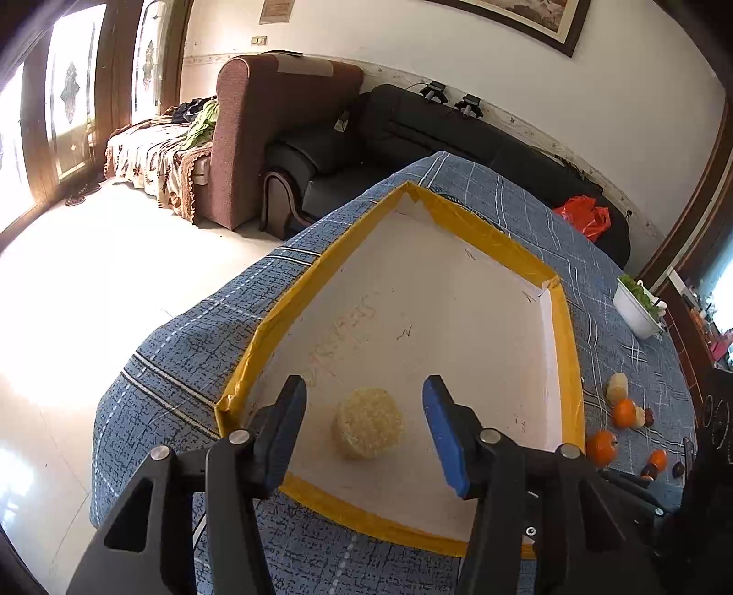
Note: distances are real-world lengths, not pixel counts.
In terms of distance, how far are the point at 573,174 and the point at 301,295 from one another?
1.81 metres

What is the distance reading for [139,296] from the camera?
0.97 metres

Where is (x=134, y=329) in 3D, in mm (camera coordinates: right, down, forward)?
(-947, 87, 871)

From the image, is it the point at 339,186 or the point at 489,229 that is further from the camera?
the point at 339,186

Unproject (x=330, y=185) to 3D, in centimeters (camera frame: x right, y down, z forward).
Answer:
(-15.2, -54.4, 115.7)

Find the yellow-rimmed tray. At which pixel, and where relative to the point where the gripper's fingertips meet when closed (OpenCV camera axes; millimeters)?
[561,320], offset (215, -21, 123)

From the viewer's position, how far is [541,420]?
0.641 ft

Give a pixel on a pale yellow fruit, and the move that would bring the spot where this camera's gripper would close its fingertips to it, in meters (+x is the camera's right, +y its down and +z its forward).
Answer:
[369,423], offset (0.002, 0.022, 0.000)

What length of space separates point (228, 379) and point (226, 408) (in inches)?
1.88

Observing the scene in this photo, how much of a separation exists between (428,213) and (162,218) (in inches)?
65.87

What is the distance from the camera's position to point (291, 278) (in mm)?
215

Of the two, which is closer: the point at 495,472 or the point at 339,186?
the point at 495,472

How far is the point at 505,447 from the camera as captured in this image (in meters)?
0.07

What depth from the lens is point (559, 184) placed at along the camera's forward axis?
3.878ft

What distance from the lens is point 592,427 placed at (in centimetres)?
20.6

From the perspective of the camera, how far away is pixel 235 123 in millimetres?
903

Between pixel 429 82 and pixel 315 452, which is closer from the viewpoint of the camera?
pixel 315 452

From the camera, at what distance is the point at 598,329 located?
0.32 meters

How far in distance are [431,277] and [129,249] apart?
1602 mm
